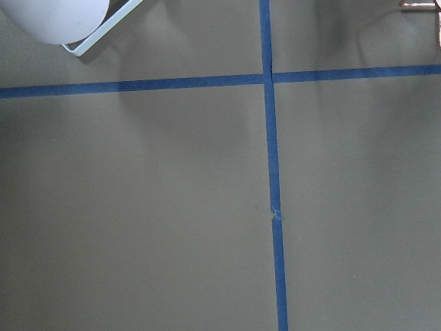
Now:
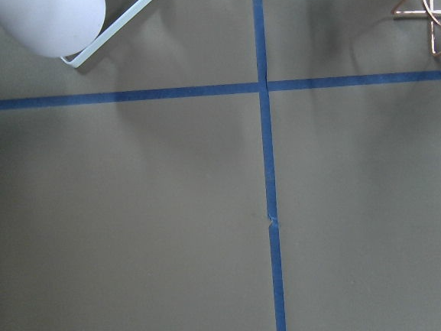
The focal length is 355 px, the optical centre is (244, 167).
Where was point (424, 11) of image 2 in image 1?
[433, 3]
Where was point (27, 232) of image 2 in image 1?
[28, 221]
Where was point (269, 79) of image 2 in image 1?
[274, 71]
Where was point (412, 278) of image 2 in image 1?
[414, 273]
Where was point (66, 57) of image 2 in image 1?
[68, 45]
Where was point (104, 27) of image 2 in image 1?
[108, 15]
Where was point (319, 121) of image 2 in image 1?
[324, 113]
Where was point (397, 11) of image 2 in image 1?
[404, 4]
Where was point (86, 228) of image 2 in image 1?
[88, 218]
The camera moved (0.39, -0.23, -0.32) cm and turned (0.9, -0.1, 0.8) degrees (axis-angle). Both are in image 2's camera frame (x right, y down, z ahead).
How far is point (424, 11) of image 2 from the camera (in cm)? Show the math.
Same point in image 1: (433, 3)
Lens distortion: small
Corrected for the turn = (433, 3) rotated by (-0.9, 0.1, -0.8) degrees = (430, 7)
Disparity in x = 430 - 424 = 6 px, too small to triangulate
Depth ≈ 35.6 cm
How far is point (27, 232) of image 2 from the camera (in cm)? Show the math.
Same point in image 1: (28, 221)
Lens distortion: small
Corrected for the turn = (28, 221) rotated by (-0.9, 0.1, -0.8) degrees = (29, 230)
Disparity in x = 29 - 27 = 2 px, too small to triangulate
Depth ≈ 35.0 cm
